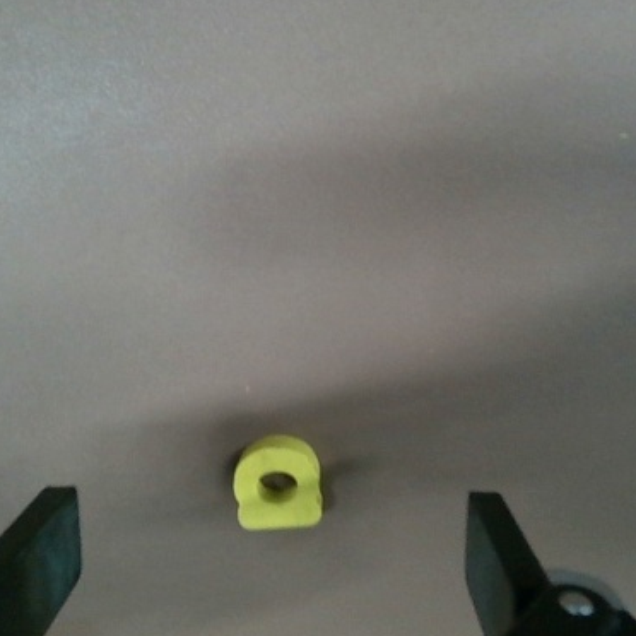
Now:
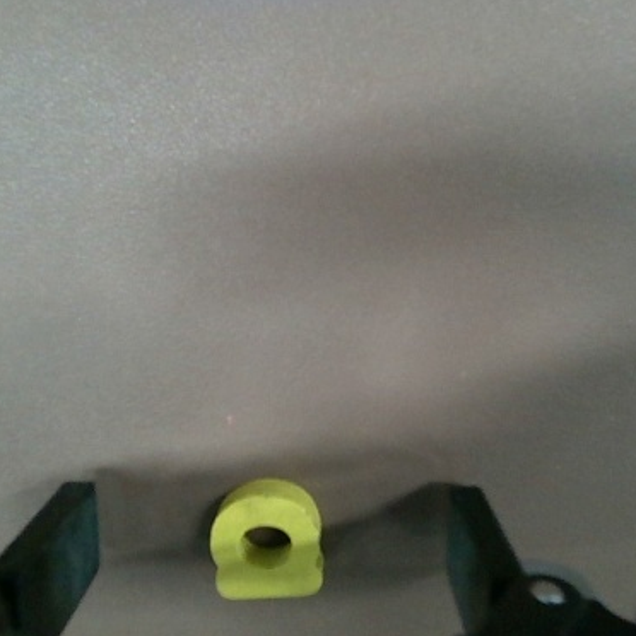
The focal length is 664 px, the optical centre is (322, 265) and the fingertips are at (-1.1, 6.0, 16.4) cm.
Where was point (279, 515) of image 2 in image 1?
[287, 463]
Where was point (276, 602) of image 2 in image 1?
[285, 531]
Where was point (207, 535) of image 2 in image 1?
[230, 479]
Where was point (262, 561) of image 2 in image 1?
[274, 498]
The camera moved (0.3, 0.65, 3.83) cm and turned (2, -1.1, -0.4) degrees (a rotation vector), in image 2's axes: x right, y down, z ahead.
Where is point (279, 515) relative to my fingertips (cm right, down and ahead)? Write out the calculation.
In image 1: (287, 463)
Lens distortion: small
Without the rotation = (287, 463) rotated by (-2, 1.1, 0.4) degrees = (298, 488)
Disparity in y = 488 - 515 = -27 px
Pixels from centre = 488 - 265 = 223 px
Depth = (focal length × move down - pixels from centre × move ahead) / disparity = (664 × 0.65 - 223 × 3.83) / (-27) = (431.6 - 854.09) / (-27) = -422.49 / (-27) = 15.6 cm
Right of the camera = (x - centre x) × depth / focal length = (279 - 322) × 15.6 / 664 = -1.0 cm
Down from the camera = (y - centre y) × depth / focal length = (515 - 265) × 15.6 / 664 = 5.9 cm
Offset = (right, down, depth) - fingertips = (-1.0, 5.9, 15.6) - (-1.1, 6.0, 16.4) = (0.1, -0.1, -0.8) cm
Between the fingers? yes
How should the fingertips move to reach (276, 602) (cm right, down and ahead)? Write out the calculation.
In image 1: (285, 531)
Lens distortion: small
Without the rotation = (285, 531) rotated by (-2, 1.1, 0.4) degrees = (295, 558)
Disparity in y = 558 - 602 = -44 px
Pixels from centre = 558 - 265 = 293 px
Depth = (focal length × move down - pixels from centre × move ahead) / disparity = (664 × 0.65 - 293 × 3.83) / (-44) = (431.6 - 1122.19) / (-44) = -690.59 / (-44) = 15.7 cm
Right of the camera = (x - centre x) × depth / focal length = (276 - 322) × 15.7 / 664 = -1.1 cm
Down from the camera = (y - centre y) × depth / focal length = (602 - 265) × 15.7 / 664 = 8.0 cm
Offset = (right, down, depth) - fingertips = (-1.1, 8.0, 15.7) - (-1.1, 6.0, 16.4) = (0.0, 2.0, -0.7) cm
Between the fingers? no
